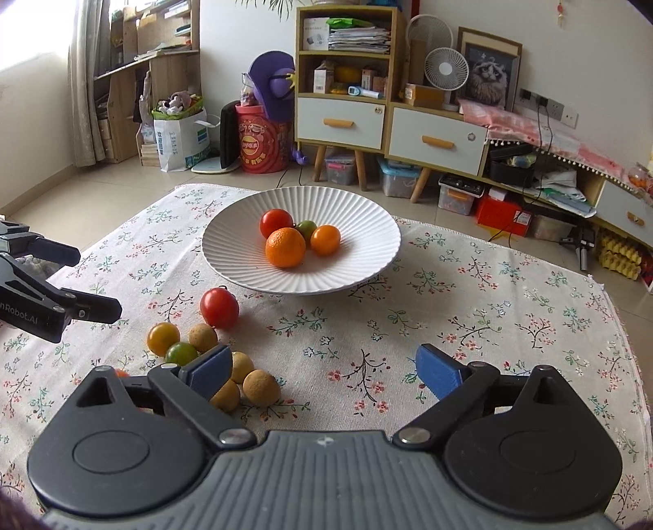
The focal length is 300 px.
Work out how far the green tomato seen at [182, 353] is from the camera's viewpoint. I need it in centimetres.
Answer:
Roughly 21.0 cm
For this image, determine the depth of the white ribbed plate seen at [359, 269]. I need it in centimetres.
Answer:
Roughly 27.5 cm
From the camera, how far is the red tomato seen at [276, 222] (centimetres)?
Answer:
Roughly 31.8 cm
what is distance of pixel [118, 215] to the camera
I need it in centimetres.
Answer:
Roughly 111.5 cm
